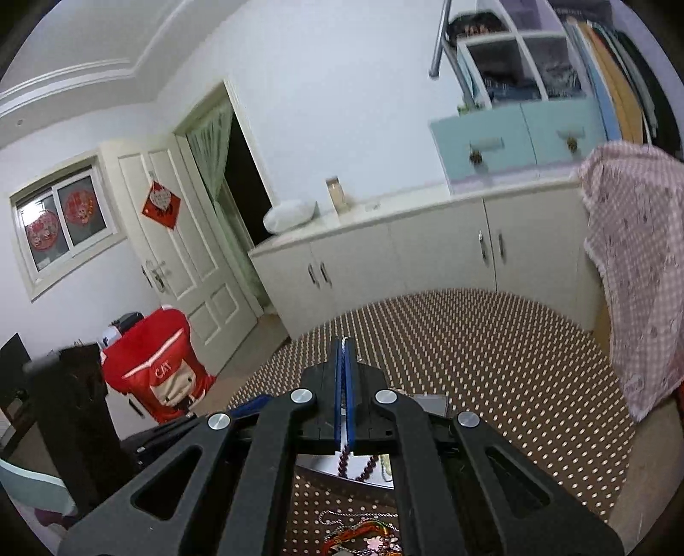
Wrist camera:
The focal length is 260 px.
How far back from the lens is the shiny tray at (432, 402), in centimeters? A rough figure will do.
21 cm.
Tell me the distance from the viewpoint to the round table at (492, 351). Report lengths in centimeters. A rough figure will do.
30 cm.
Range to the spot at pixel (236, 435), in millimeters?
65 mm.
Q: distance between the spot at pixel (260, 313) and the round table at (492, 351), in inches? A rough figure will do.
94 in.
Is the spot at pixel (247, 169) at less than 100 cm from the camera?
No.
